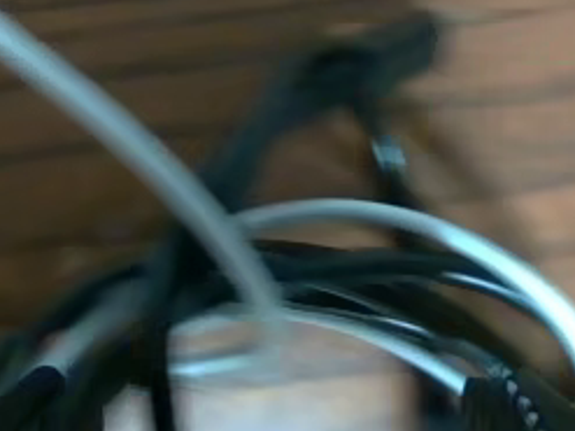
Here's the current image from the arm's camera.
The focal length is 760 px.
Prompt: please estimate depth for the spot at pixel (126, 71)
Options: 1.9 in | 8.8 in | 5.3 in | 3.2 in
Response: 5.3 in

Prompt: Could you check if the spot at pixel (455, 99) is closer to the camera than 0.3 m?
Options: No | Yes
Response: Yes

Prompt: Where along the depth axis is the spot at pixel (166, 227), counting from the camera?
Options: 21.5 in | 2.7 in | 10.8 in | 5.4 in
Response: 5.4 in

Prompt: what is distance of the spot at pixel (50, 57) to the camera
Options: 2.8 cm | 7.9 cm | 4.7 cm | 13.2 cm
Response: 13.2 cm

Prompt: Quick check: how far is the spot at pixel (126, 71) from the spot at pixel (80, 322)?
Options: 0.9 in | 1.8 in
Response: 1.8 in

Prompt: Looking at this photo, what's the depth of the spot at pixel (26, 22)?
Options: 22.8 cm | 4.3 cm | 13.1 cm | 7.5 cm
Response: 13.1 cm

